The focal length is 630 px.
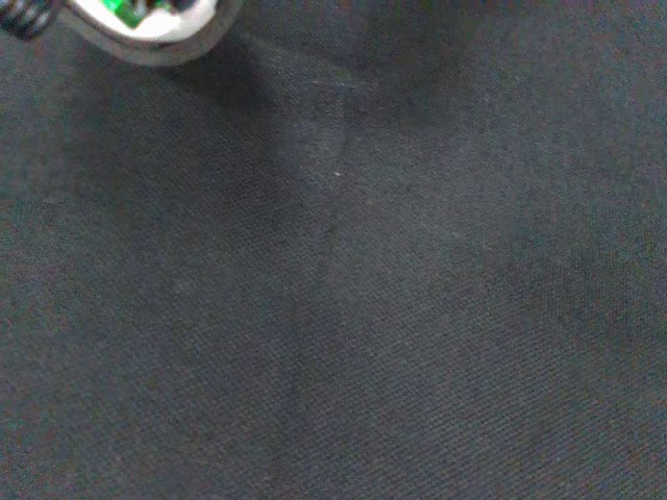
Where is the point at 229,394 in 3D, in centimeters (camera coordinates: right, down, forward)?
(-1.7, 2.3, 10.2)

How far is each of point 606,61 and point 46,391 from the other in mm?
139

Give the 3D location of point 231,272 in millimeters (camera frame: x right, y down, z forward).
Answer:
(-18, 4, 110)

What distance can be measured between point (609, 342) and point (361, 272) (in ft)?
0.164

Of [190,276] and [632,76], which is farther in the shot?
[632,76]

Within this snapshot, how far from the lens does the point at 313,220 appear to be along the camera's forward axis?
0.118m

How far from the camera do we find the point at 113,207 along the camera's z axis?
4.33 inches

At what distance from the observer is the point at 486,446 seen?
0.357ft

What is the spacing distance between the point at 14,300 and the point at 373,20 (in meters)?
0.093

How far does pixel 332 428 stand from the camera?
0.341 feet

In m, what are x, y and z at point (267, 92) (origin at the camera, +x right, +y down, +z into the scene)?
(-0.014, -0.032, 0.127)

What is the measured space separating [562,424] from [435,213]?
0.045 meters

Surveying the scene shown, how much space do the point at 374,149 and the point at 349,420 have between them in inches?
2.12

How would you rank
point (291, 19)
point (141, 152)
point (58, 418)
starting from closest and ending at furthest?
1. point (58, 418)
2. point (141, 152)
3. point (291, 19)

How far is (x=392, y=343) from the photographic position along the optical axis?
11.2 centimetres

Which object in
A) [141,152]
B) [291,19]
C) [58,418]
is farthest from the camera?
[291,19]

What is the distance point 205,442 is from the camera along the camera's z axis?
0.098 metres

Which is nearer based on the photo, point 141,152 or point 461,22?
point 141,152

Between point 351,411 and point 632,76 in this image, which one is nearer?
point 351,411

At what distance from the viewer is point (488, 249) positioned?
12.5 cm

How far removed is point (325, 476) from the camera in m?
0.101

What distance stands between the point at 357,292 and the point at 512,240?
35 mm

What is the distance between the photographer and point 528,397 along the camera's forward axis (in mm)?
114
